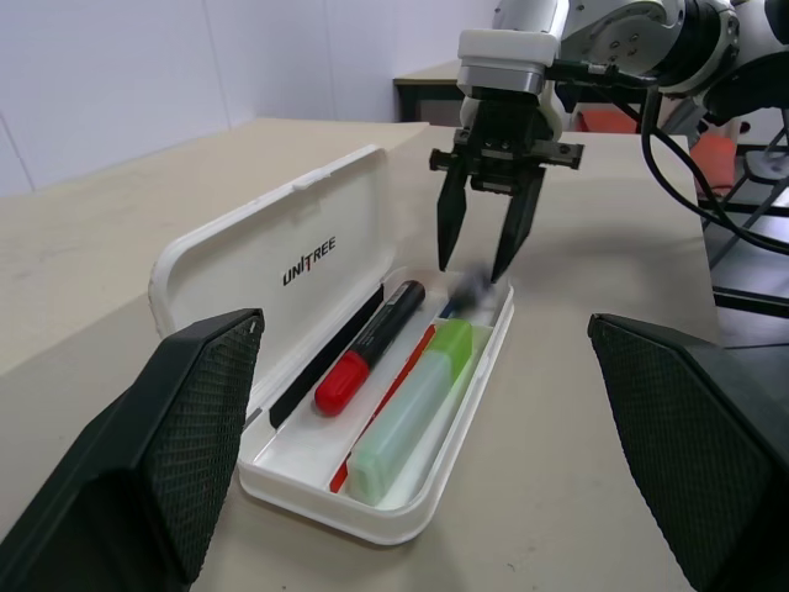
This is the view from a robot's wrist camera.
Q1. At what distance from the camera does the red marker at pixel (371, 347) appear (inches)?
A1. 10.5 inches

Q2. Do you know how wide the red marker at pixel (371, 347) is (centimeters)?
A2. 1.8 centimeters

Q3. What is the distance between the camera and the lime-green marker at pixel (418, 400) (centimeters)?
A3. 22.2 centimeters

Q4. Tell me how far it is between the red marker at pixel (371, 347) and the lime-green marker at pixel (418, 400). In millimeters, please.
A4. 54 millimeters

